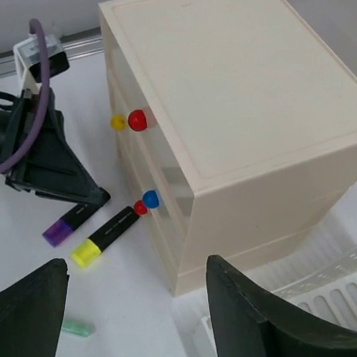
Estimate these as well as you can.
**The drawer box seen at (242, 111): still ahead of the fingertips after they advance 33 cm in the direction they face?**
No.

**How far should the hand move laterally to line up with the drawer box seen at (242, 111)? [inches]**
3.0 right

